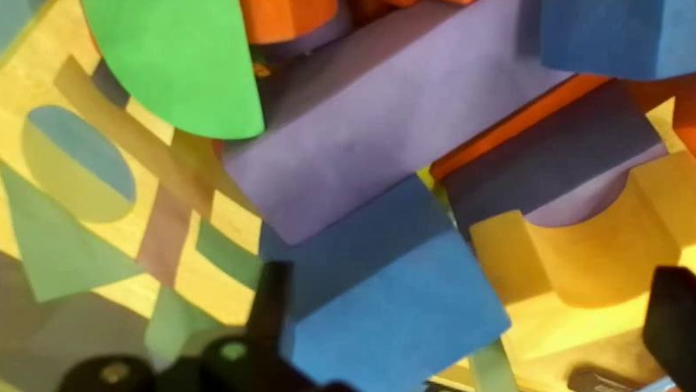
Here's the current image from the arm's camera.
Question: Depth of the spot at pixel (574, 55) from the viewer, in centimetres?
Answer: The depth is 18.2 cm.

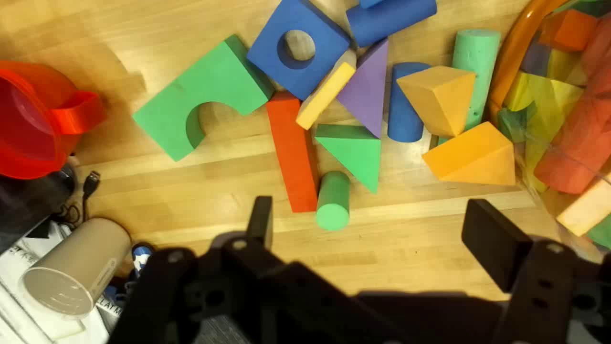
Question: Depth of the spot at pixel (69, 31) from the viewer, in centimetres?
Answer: The depth is 40.2 cm.

